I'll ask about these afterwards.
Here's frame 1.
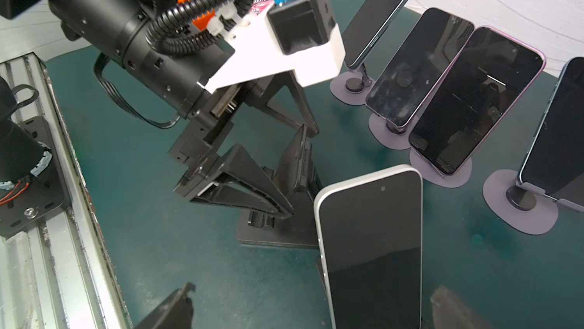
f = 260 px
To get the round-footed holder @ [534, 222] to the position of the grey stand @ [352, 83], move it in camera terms 19.7 centimeters to the left, 19.3 centimeters up and 14.9 centimeters forward.
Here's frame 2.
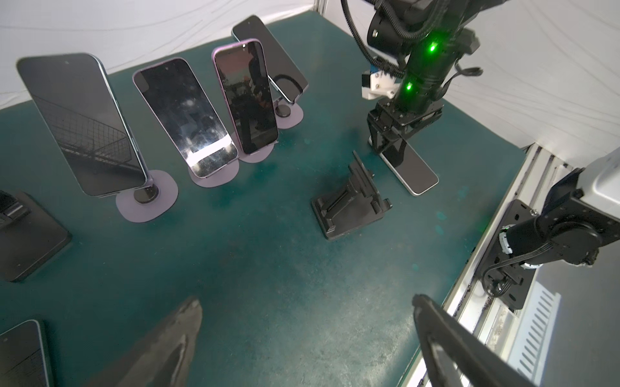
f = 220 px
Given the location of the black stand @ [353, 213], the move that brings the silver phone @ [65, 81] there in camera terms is 33.8 centimeters to the right, 14.7 centimeters down and 14.1 centimeters forward.
